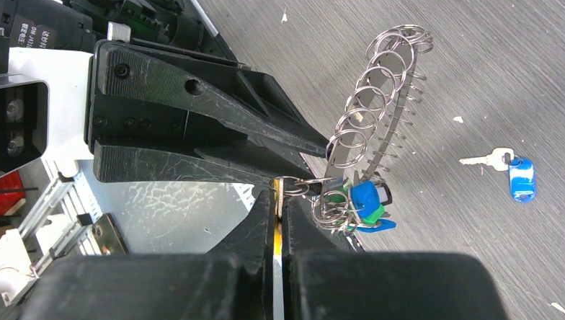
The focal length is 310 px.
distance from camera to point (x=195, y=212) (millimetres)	556
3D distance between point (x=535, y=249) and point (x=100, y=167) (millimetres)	420
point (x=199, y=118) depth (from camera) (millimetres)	185
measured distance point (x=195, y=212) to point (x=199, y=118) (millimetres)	403
